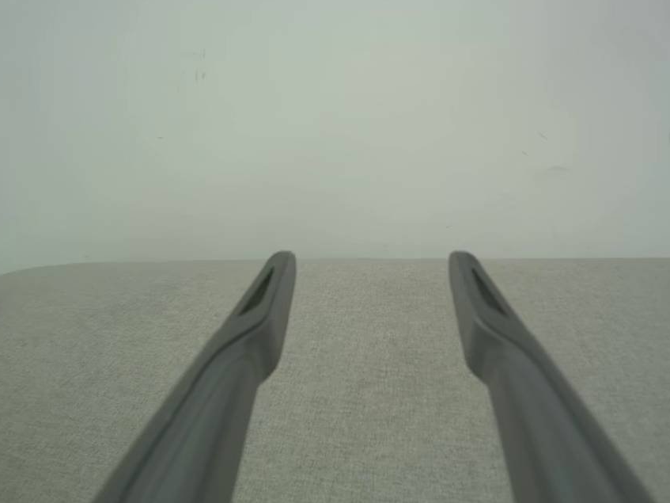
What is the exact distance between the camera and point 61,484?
0.260 metres

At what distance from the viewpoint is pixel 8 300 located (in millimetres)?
538

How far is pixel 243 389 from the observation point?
0.075 metres

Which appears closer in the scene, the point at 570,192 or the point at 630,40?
the point at 630,40

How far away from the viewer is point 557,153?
540 mm

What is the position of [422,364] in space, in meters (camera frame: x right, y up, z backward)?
(0.069, -0.089, -0.301)

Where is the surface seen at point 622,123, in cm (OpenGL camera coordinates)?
(40.9, 18.1, -50.1)

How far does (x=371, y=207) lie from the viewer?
0.650m

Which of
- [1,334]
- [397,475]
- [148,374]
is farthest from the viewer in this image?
[1,334]

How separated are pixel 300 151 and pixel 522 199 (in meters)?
0.365

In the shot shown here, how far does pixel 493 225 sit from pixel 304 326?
0.392 meters

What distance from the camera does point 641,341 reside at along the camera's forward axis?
0.956 feet

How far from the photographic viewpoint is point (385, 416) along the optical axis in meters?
0.264

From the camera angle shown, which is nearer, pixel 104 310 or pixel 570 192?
pixel 104 310

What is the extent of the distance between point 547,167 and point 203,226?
610mm

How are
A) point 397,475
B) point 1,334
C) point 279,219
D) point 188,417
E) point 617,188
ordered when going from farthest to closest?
point 279,219, point 617,188, point 1,334, point 397,475, point 188,417

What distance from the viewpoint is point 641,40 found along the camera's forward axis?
457 millimetres

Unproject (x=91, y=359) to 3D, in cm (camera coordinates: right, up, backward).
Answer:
(-22.5, -10.0, -37.4)

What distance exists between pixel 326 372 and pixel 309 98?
44.4 centimetres

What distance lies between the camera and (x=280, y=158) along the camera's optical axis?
654 mm

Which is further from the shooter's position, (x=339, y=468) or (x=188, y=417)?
(x=339, y=468)

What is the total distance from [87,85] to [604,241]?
91.1 centimetres

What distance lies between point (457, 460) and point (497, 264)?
0.908 feet
